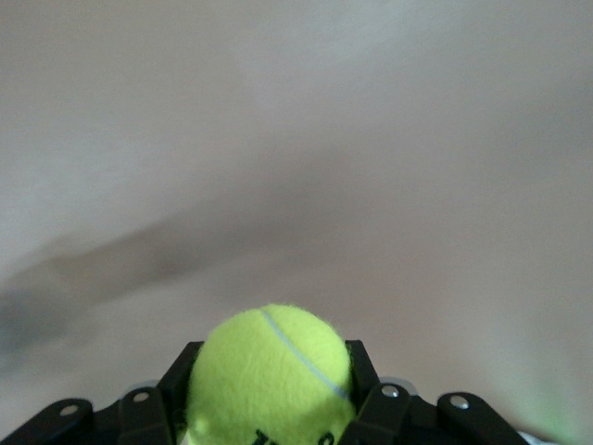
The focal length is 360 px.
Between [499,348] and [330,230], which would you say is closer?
[330,230]

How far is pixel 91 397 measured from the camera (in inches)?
21.56

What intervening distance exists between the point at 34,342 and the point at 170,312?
220 millimetres

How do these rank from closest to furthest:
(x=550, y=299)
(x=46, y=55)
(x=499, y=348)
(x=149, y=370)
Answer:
(x=46, y=55) < (x=550, y=299) < (x=499, y=348) < (x=149, y=370)

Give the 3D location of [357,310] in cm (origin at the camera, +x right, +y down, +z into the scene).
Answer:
(7.6, 11.2, 46.6)

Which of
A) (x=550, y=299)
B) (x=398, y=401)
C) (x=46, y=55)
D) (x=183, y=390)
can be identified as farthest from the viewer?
(x=550, y=299)

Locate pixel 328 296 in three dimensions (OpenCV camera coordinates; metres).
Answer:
(0.038, 0.093, 0.462)

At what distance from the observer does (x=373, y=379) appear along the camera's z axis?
0.398ft

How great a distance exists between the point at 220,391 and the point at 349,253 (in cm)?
33.3

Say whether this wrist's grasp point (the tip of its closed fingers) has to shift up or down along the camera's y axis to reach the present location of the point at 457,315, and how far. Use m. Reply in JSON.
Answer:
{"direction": "down", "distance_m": 0.059}

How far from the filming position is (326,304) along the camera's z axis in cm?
46.6

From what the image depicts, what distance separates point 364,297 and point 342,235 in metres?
0.091

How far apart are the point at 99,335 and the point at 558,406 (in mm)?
658

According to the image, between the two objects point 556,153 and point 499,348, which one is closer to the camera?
point 556,153

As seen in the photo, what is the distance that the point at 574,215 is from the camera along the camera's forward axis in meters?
0.405

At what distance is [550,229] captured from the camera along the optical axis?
41.2cm

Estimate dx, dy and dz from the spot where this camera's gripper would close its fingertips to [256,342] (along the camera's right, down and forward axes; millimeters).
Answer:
(-4, -17, -36)

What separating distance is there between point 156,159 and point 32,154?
149mm

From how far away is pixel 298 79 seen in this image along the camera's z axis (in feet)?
1.225

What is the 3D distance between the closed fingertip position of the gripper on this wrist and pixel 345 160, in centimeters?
27.7

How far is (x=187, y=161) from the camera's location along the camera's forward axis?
411 millimetres

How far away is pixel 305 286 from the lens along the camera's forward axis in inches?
18.07

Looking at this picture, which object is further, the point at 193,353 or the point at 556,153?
the point at 556,153

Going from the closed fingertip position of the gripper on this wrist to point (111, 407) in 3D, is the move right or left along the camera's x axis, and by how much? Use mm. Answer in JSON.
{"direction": "left", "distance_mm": 49}

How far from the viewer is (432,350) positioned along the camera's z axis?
0.482 m

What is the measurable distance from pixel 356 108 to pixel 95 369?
51.9cm

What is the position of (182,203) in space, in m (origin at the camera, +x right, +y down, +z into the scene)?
(-0.139, -0.025, 0.429)
